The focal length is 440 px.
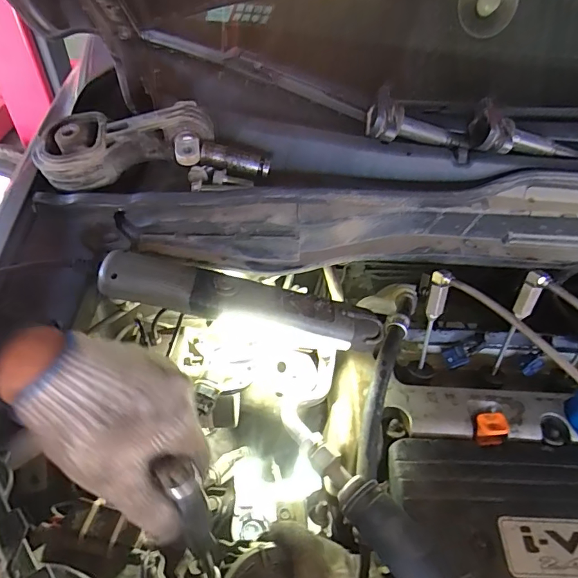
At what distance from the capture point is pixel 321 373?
51.6cm

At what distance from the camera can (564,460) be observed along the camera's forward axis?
0.49 meters

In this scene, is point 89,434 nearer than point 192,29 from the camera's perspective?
Yes

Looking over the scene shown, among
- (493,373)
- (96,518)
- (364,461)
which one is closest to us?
(96,518)

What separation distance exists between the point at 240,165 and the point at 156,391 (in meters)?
0.31

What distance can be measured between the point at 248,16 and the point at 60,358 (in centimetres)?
57.6

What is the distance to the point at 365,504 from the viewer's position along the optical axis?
37.4cm

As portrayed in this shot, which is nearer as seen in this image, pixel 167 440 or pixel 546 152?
pixel 167 440

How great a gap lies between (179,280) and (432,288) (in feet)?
0.93

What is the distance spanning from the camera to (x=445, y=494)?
456mm

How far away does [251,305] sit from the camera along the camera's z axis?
18.41 inches

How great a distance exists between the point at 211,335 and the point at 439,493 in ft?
0.99

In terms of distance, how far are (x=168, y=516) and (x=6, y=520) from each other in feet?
0.44

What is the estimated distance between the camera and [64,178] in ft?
1.64

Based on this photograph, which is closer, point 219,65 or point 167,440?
point 167,440

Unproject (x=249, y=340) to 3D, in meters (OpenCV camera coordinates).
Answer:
(-0.052, 0.068, 0.580)

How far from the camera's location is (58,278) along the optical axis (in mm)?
448

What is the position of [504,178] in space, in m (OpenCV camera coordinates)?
(0.239, -0.123, 0.491)

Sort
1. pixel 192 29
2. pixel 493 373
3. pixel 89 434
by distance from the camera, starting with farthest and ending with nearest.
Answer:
1. pixel 192 29
2. pixel 493 373
3. pixel 89 434

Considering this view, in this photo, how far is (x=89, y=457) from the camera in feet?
0.89

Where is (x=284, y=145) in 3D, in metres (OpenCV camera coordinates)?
(-0.005, -0.173, 0.531)

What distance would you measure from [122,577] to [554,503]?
0.42 metres

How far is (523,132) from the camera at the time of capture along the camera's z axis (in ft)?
1.67
